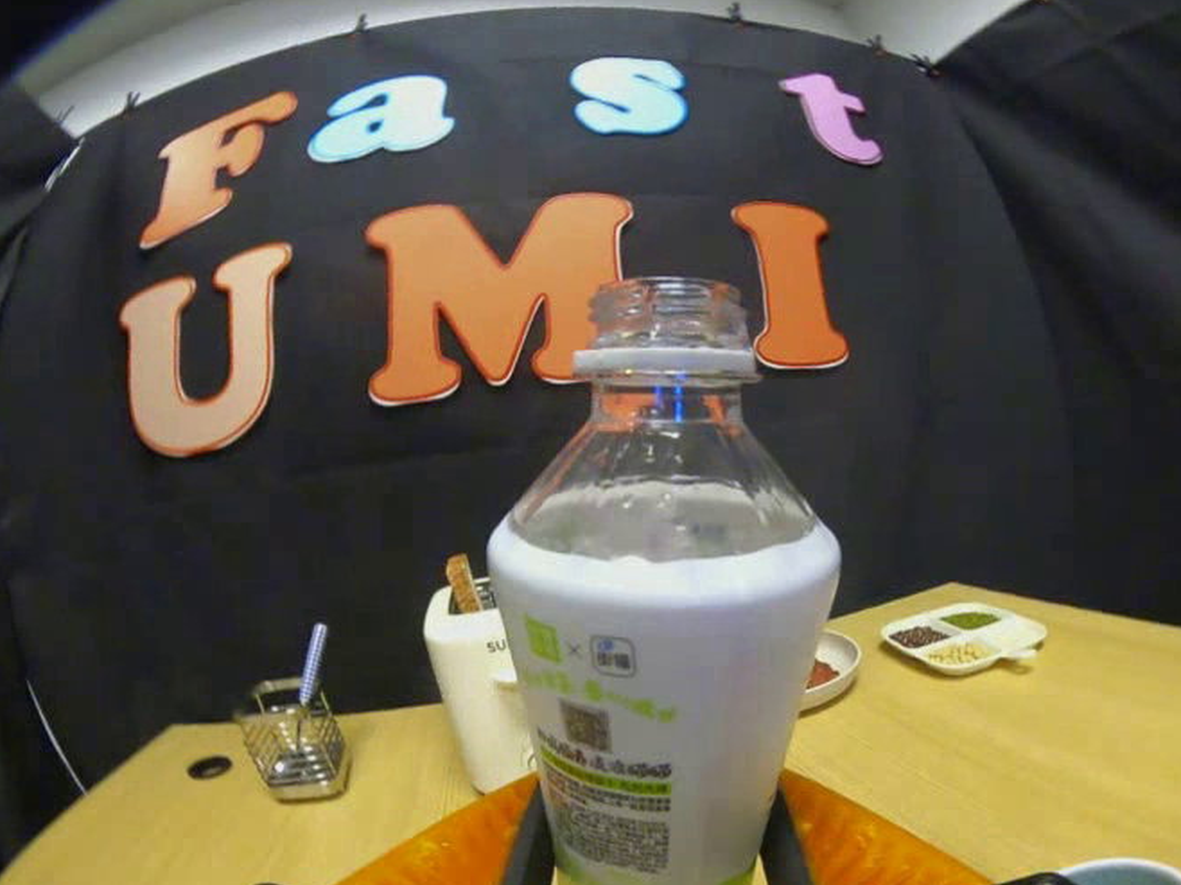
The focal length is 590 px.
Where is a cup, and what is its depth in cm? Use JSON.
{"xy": [463, 636], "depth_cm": 35.9}
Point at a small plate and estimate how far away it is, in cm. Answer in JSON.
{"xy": [837, 648], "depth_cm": 55.4}
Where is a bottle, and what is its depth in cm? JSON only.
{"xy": [663, 546], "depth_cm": 8.2}
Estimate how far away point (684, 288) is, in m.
0.087
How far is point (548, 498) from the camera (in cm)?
9.2
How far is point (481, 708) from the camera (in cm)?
36.5
